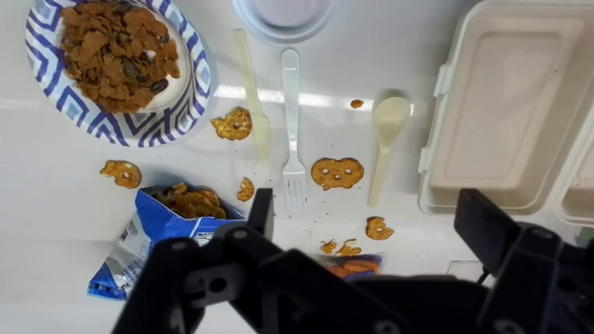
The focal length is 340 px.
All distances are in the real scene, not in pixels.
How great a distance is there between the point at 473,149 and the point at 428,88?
0.093m

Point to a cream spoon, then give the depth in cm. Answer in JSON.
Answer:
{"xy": [390, 125], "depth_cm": 36.5}

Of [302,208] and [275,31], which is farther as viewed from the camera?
[302,208]

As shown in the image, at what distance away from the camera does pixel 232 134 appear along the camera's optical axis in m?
0.365

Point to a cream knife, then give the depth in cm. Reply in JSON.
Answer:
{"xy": [255, 102], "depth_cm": 35.0}

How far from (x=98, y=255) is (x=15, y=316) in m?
0.214

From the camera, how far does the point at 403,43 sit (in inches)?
12.79

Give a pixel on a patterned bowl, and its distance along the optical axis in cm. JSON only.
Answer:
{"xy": [197, 79], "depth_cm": 30.1}

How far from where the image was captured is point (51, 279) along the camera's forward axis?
489mm

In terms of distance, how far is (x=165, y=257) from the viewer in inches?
3.96

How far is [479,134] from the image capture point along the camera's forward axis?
14.63 inches

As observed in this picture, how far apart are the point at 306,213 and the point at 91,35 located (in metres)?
0.289

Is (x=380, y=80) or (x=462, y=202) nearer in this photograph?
(x=462, y=202)

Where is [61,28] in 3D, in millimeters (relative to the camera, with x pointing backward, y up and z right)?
(-294, 121, -206)

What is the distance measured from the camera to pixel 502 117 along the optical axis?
1.186 feet

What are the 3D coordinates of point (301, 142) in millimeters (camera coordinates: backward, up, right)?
(-377, 29, 2)

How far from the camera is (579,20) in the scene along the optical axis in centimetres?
31.2

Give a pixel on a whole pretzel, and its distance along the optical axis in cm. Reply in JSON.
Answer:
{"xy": [338, 173], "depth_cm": 39.7}

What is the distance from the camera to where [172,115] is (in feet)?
1.108

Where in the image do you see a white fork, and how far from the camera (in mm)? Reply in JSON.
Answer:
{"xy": [291, 130], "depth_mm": 364}

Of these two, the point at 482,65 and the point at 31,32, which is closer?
the point at 31,32

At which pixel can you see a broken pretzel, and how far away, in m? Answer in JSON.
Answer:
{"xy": [379, 228], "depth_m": 0.442}

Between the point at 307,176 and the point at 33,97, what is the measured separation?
11.68 inches
